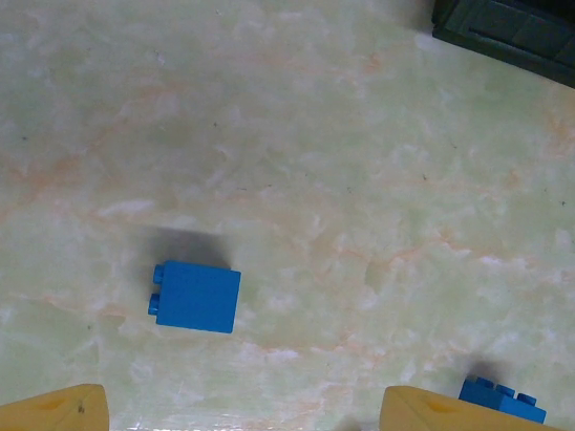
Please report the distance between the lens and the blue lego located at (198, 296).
20.7 centimeters
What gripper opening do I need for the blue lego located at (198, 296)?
3.8 centimeters
